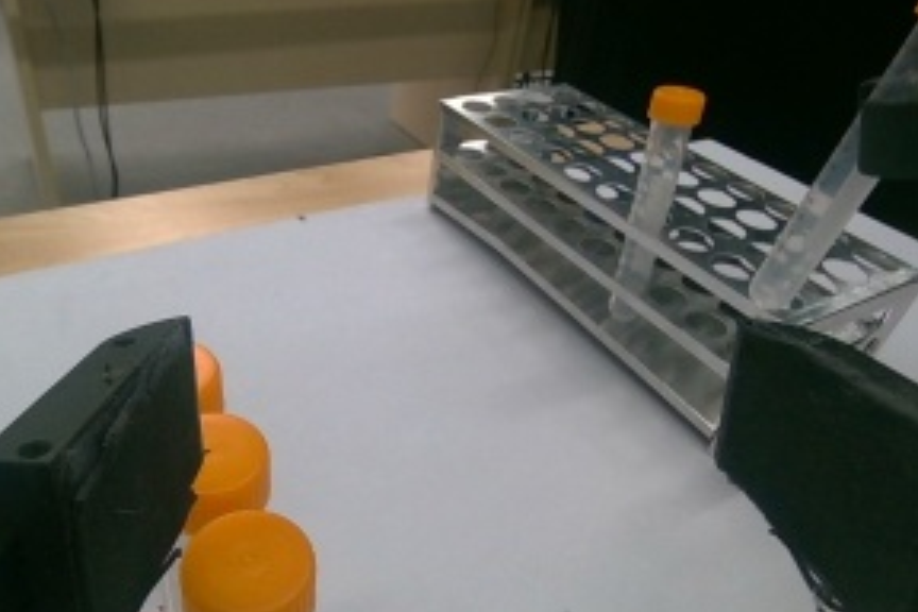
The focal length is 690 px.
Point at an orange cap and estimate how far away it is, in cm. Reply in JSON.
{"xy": [250, 553], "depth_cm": 10.7}
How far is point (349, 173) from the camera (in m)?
0.533
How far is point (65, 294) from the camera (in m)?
0.352
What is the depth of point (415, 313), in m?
0.368
